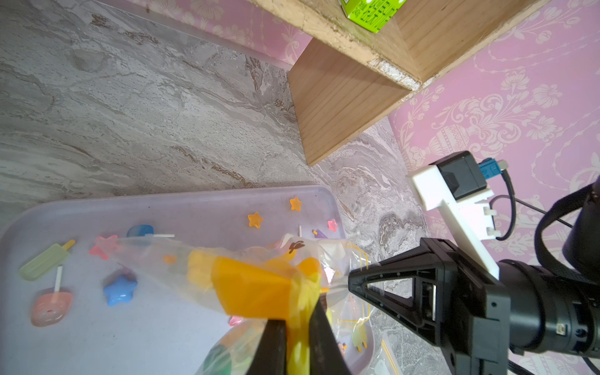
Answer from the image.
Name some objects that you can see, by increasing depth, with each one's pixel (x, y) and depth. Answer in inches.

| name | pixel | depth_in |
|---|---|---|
| blue star | [122, 290] | 7.4 |
| lavender plastic tray | [159, 332] | 7.9 |
| orange star | [255, 220] | 11.5 |
| wooden shelf | [350, 76] | 12.4 |
| orange star | [296, 203] | 13.4 |

